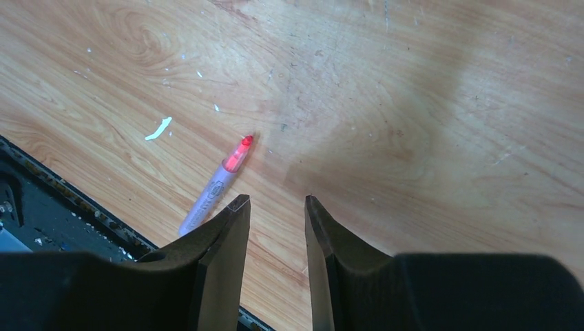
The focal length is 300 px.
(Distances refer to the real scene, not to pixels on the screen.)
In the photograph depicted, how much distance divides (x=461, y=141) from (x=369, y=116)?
40 mm

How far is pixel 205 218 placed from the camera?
213mm

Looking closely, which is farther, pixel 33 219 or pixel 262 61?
pixel 33 219

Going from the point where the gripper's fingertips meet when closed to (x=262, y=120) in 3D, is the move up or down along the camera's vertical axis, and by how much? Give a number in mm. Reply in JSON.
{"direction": "up", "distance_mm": 43}

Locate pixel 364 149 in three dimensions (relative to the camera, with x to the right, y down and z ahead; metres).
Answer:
(0.037, -0.007, 0.144)

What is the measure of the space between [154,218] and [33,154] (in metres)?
0.159

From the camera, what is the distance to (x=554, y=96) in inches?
4.19

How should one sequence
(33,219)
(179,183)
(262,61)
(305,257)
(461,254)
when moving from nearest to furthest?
(461,254) → (262,61) → (305,257) → (179,183) → (33,219)

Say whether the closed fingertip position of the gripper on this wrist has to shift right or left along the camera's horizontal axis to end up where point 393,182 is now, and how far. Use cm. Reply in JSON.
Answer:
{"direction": "right", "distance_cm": 5.7}

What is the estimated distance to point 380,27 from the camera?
0.122 m

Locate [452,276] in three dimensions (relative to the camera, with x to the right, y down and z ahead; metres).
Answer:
(0.018, 0.012, 0.032)

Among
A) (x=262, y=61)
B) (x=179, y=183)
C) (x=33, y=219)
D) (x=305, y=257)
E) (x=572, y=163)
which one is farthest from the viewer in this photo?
(x=33, y=219)

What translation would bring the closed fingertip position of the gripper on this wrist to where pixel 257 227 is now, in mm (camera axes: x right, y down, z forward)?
(-15, 22, 46)

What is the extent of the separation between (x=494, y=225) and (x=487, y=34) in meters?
0.081

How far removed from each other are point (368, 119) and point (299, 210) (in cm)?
6.8

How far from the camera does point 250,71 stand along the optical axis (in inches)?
6.10

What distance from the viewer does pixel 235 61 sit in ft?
0.515

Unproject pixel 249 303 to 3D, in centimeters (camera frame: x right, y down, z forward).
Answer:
(-3.1, 10.8, 22.8)

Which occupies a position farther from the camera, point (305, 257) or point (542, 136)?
point (305, 257)

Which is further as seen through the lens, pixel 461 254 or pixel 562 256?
pixel 562 256

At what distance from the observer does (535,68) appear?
0.106 m

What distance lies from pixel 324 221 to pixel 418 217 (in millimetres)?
65

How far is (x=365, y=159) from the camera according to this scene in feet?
0.479

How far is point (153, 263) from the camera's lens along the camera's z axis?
6.6cm

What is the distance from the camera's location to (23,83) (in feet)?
0.822

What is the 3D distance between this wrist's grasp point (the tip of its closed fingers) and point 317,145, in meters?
0.036

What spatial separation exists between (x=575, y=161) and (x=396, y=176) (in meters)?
0.065
